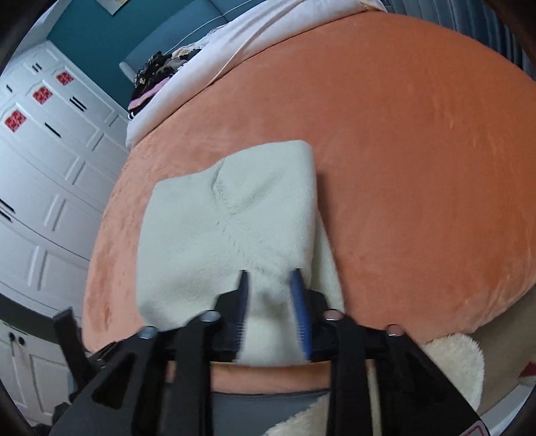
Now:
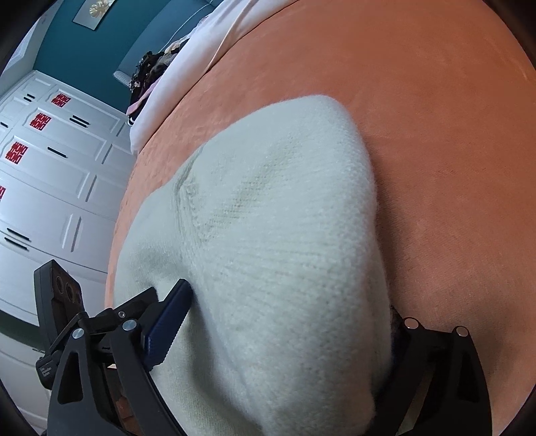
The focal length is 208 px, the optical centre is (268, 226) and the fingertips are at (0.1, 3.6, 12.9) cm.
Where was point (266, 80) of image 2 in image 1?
[268, 112]
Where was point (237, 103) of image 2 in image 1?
[243, 125]
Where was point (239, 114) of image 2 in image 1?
[245, 135]
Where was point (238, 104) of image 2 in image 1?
[243, 126]
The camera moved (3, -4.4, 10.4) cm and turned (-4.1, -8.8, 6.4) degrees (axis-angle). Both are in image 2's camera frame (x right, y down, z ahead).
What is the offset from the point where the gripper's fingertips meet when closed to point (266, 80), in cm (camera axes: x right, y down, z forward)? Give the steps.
Match in image 1: (268, 112)
Lens distortion: too large to triangulate
Depth by eye ≈ 23.5 cm
Right of the camera ≈ -0.2 cm
Down from the camera ≈ -20.0 cm
From the fingertips = (right, down, depth) − fingertips = (-0.2, -20.0, 23.5) − (0.1, 3.6, 12.9) = (-0.3, -23.6, 10.6) cm
Would the fingertips close on that exact spot? no
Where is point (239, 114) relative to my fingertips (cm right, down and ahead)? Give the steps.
Match in image 1: (245, 135)
Lens distortion: large, but it mostly cancels out here
With the camera's turn undone = (245, 135) rotated by (4.1, 8.8, -6.4) degrees = (266, 119)
Parallax in x = 266 − 239 = 27 px
Pixels from centre = 266 − 268 = -2 px
Depth = (focal length × move right − pixels from centre × move ahead) / parallax = (208 × 3 − (-2) × 10.4) / 27 = (624 − (-20.8)) / 27 = 644.8 / 27 = 23.9 cm
Right of the camera ≈ -3.8 cm
Down from the camera ≈ -14.4 cm
From the fingertips = (right, down, depth) − fingertips = (-3.8, -14.4, 23.9) − (0.1, 3.6, 12.9) = (-3.9, -18.0, 11.0) cm
Would the fingertips close on that exact spot? no
